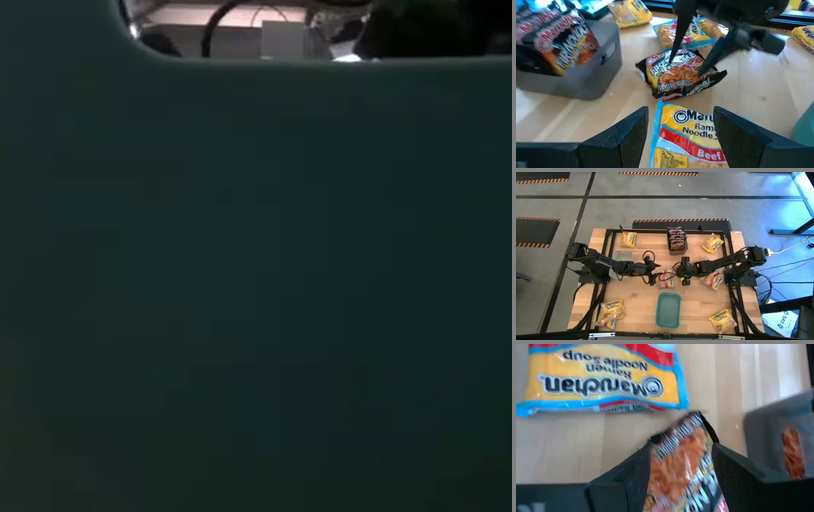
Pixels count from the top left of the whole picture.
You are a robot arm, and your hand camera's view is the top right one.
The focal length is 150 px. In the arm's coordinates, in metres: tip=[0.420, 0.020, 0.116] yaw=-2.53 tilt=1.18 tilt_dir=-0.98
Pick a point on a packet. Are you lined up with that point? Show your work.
Packet: at (676, 72)
Spot straight below the gripper: (672, 161)
Error right in the image ≈ 0.010 m
Error up in the image ≈ 0.140 m
Image right, in the arm's axes = (cos(yaw), sin(yaw)) = (cos(-2.53), sin(-2.53)) = (-0.819, -0.574)
Image up, in the arm's axes = (-sin(yaw), cos(yaw)) = (0.574, -0.819)
Move = error right × image right + error up × image up = 0.010 × (-0.819, -0.574) + 0.140 × (0.574, -0.819) = (0.072, -0.120) m
Target = tip + move = (0.420, 0.020) + (0.072, -0.120) = (0.492, -0.100) m
Length of the move = √(0.072² + (-0.120)²) = 0.140 m
Lined up (within 0.02 m)? 0.140 ≥ 0.02, so no
